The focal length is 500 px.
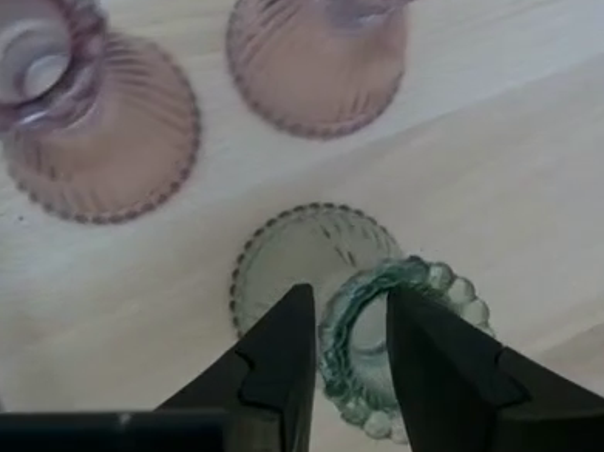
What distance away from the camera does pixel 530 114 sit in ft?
0.663

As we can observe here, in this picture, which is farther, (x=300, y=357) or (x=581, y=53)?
(x=581, y=53)

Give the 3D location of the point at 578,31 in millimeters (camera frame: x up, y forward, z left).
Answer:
(81, 205, -115)

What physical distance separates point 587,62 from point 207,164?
0.162m

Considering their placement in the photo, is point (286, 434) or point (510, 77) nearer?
point (286, 434)

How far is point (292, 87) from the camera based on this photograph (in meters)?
0.174

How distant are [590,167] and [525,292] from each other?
6.0 centimetres

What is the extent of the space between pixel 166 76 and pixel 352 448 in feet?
0.499

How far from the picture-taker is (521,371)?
0.223 feet

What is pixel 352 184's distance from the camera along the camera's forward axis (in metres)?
0.189

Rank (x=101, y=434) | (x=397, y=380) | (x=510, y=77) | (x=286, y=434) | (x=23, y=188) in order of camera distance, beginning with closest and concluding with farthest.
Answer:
(x=101, y=434) < (x=286, y=434) < (x=397, y=380) < (x=23, y=188) < (x=510, y=77)

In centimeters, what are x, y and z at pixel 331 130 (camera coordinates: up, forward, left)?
(3.5, 18.4, -1.1)

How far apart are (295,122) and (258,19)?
0.038 m

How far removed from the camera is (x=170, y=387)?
0.179 metres

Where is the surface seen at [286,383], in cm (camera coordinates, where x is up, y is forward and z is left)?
(-2.0, 6.6, 0.2)

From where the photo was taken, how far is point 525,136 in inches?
7.94

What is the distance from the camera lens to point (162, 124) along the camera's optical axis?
162 mm

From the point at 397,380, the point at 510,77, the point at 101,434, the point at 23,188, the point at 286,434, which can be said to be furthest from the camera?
the point at 510,77

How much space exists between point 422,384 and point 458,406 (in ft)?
0.045

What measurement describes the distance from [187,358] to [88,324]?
1.43 inches

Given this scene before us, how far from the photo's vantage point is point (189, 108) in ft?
0.571

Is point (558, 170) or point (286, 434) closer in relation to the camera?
point (286, 434)

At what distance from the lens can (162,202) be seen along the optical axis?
0.177m
